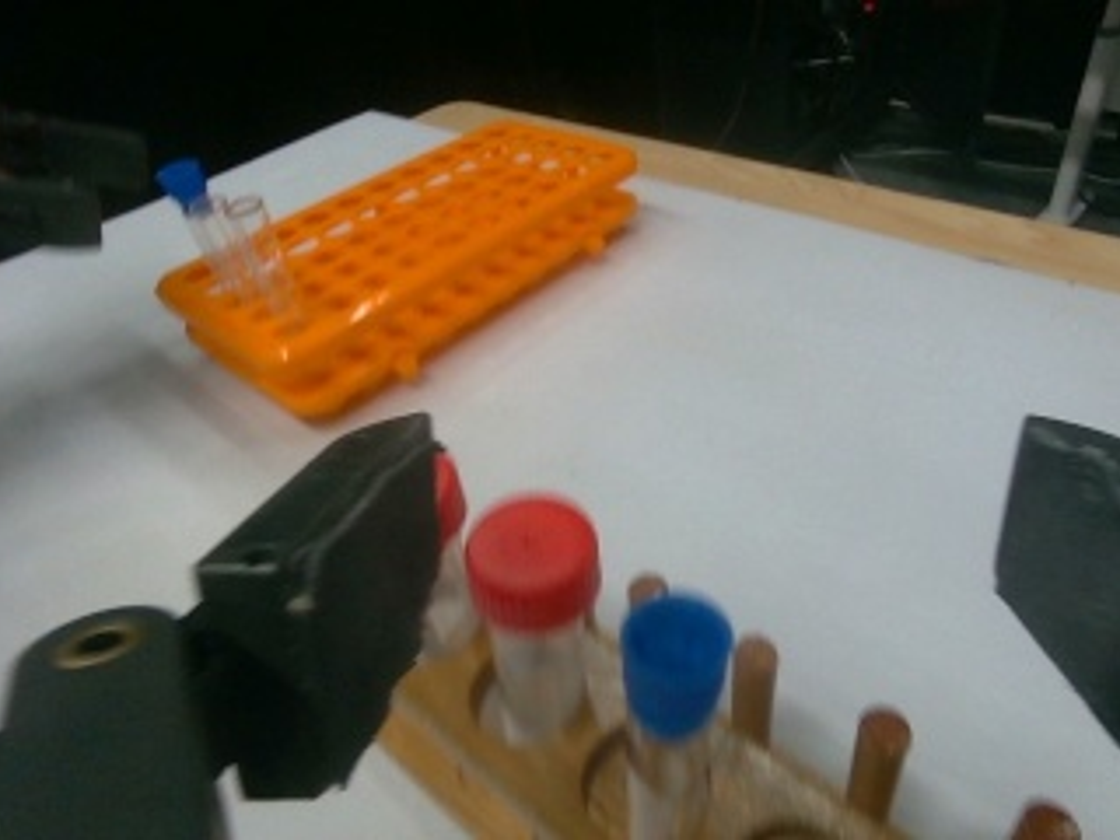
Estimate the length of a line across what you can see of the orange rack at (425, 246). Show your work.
Physical size ~ 24.5 cm
Edge pixels: (216, 360), (634, 164)
Size in the image = sqrt((634 - 216)**2 + (360 - 164)**2) = 462 px
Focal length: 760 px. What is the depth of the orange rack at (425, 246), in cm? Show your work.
Distance = focal length * physical size / size in the image = 760 * 24.5 / 462 = 40.3 cm
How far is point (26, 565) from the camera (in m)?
0.305
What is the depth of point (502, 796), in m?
0.136
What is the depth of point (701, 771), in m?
0.121
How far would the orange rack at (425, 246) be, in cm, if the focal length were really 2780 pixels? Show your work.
Distance = focal length * physical size / size in the image = 2780 * 24.5 / 462 = 147.4 cm
